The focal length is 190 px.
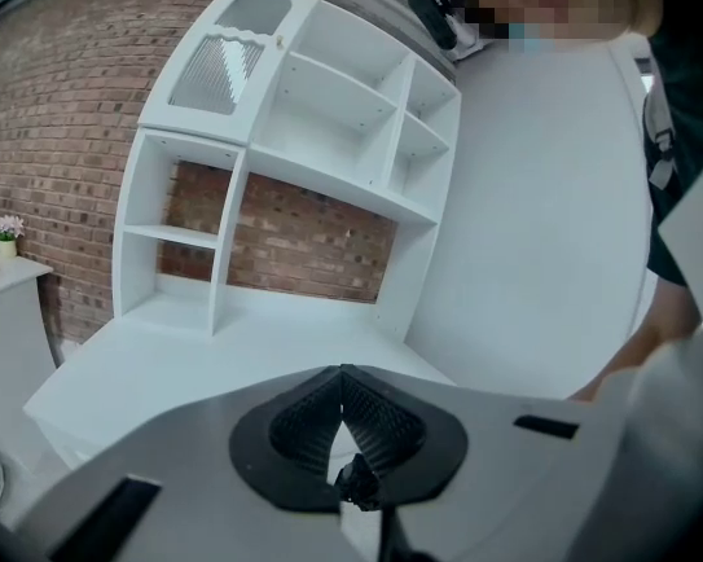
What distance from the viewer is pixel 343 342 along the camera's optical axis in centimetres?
67.7

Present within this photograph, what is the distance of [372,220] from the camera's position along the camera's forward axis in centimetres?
94.2

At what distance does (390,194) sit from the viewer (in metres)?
0.572

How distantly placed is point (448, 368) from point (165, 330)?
1.153 metres

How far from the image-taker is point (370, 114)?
1.855 feet

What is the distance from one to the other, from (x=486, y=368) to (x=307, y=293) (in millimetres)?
885

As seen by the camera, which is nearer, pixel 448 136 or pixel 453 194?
pixel 448 136

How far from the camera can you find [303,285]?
2.857ft

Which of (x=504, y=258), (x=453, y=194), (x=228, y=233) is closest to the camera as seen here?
(x=228, y=233)

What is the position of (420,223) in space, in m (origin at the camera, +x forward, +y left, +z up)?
(0.793, -0.296, 0.243)

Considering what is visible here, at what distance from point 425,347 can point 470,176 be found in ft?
3.233

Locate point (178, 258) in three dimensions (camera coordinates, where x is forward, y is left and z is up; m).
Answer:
(0.582, 0.661, 0.076)

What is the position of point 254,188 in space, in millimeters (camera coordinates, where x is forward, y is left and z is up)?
(657, 378, 361)

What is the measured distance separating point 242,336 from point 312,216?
54.7cm

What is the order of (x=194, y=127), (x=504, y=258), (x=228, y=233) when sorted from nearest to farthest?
(x=194, y=127) < (x=228, y=233) < (x=504, y=258)

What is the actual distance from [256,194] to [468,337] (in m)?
1.127

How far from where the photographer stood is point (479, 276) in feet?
2.800

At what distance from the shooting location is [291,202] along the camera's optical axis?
740 millimetres

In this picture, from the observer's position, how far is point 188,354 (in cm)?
35.4

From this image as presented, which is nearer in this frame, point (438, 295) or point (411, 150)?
point (411, 150)

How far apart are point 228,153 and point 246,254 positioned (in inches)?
16.75

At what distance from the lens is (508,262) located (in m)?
0.740

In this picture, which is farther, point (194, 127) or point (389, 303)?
point (389, 303)
